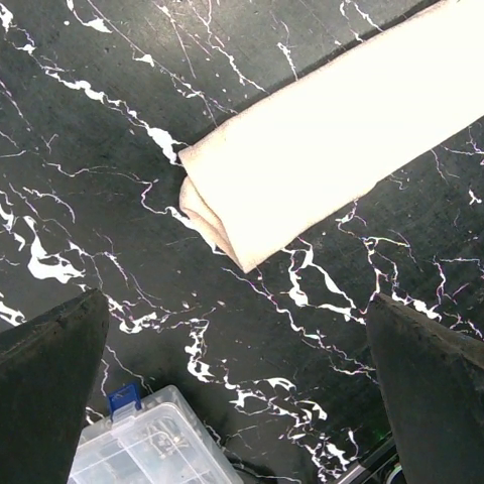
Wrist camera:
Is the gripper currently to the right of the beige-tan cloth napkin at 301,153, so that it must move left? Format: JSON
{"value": false}
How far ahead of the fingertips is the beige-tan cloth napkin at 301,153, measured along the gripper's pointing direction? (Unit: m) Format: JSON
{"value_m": 0.151}
